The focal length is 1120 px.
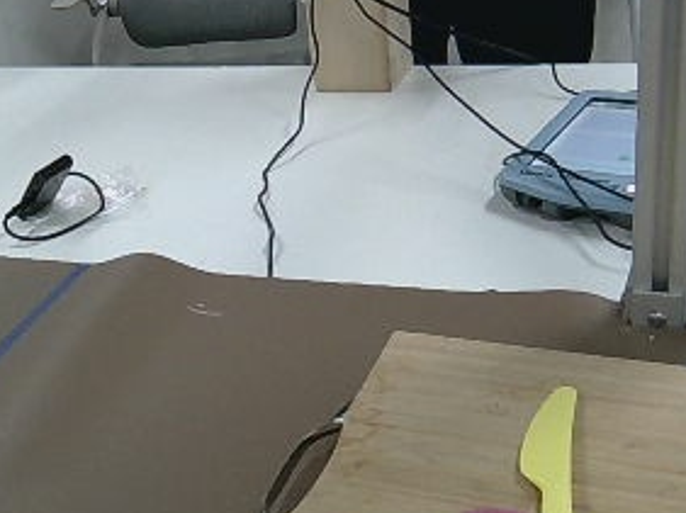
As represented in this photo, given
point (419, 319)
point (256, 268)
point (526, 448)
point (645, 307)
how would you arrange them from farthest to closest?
point (256, 268) > point (419, 319) > point (645, 307) > point (526, 448)

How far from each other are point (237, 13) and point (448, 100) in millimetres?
1318

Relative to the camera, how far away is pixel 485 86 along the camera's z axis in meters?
1.31

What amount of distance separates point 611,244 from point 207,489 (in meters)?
0.50

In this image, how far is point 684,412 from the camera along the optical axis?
54.4cm

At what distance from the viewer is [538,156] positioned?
1.04 meters

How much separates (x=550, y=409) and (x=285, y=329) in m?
0.18

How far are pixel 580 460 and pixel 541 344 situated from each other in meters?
0.12

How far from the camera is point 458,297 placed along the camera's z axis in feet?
2.25

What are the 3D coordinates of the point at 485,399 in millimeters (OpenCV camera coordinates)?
(70, 71, 566)

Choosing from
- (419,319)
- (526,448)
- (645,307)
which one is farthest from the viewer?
(419,319)

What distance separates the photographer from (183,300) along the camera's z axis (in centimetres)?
71.6

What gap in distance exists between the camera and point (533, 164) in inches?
40.74

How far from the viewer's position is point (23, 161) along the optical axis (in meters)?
1.26

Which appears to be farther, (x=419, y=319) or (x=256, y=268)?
(x=256, y=268)

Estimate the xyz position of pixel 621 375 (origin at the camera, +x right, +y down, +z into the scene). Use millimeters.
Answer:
(138, 60, 574)

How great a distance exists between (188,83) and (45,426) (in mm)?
880

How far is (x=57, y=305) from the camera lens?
72.9 centimetres

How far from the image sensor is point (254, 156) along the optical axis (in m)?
1.19

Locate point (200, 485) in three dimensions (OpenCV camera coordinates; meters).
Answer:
(-0.071, 0.114, 0.552)

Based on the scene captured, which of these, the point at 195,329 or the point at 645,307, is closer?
the point at 645,307

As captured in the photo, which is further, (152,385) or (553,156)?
(553,156)

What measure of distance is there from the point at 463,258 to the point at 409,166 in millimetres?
203
